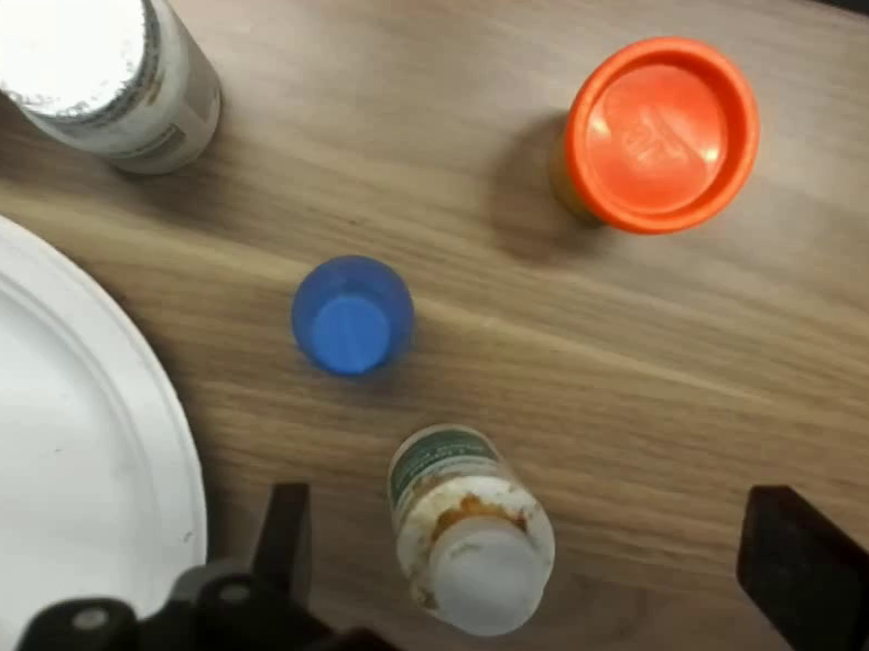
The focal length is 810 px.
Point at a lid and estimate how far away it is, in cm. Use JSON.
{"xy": [664, 119], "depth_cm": 21.8}
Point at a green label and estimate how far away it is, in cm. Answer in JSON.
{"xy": [448, 444], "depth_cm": 24.7}
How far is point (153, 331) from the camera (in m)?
0.275
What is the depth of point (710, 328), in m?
0.280
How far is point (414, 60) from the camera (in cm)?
26.4
